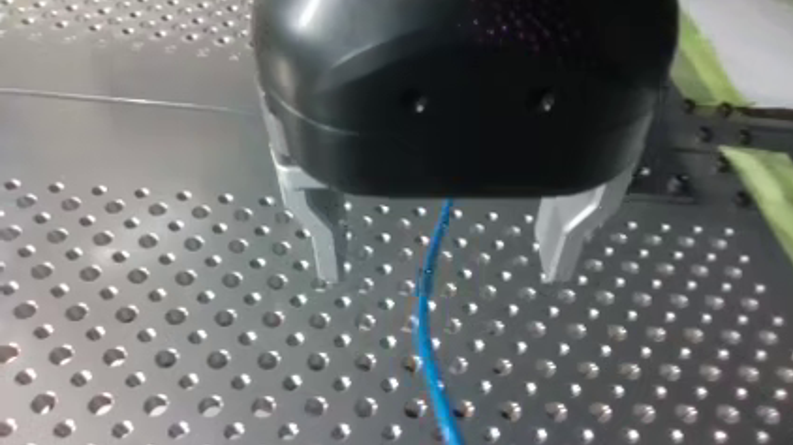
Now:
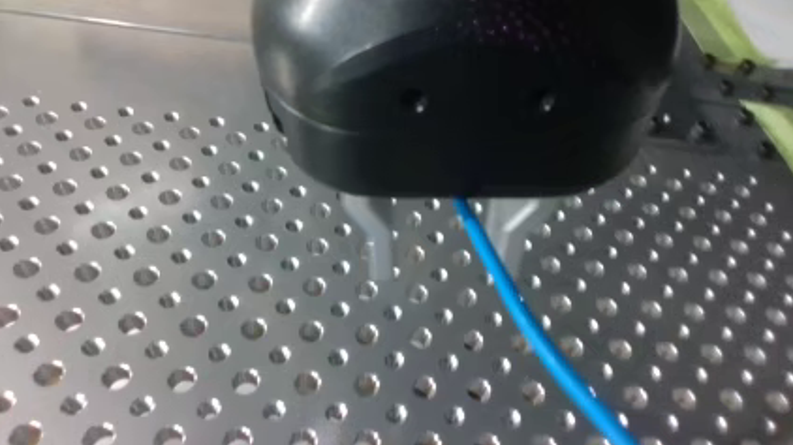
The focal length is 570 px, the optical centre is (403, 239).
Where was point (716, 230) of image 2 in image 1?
[692, 284]
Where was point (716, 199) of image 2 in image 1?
[693, 253]
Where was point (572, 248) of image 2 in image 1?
[555, 311]
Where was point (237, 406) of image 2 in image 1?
out of view
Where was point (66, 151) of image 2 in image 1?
[90, 238]
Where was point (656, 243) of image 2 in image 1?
[634, 301]
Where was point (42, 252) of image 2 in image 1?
[74, 341]
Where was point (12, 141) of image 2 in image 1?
[40, 231]
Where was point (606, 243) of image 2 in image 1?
[587, 303]
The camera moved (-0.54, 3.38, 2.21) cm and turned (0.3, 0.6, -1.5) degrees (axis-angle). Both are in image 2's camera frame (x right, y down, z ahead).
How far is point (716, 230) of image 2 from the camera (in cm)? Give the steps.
In image 1: (692, 284)
Lens distortion: small
Corrected for the turn = (692, 284) rotated by (-0.3, -0.6, 1.5) degrees = (683, 294)
Disparity in y = 294 - 230 = 64 px
Pixels from centre = 294 - 239 = 55 px
Depth = (focal length · move down - pixels from centre · move ahead) / disparity = (570 · 3.38 - 55 · 2.21) / 64 = (1926.6 - 121.55) / 64 = 1805.05 / 64 = 28.2 cm
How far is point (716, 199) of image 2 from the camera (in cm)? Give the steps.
In image 1: (693, 253)
Lens distortion: small
Corrected for the turn = (693, 253) rotated by (-0.3, -0.6, 1.5) degrees = (685, 263)
Disparity in y = 263 - 199 = 64 px
Pixels from centre = 263 - 239 = 24 px
Depth = (focal length · move down - pixels from centre · move ahead) / disparity = (570 · 3.38 - 24 · 2.21) / 64 = (1926.6 - 53.04) / 64 = 1873.56 / 64 = 29.3 cm
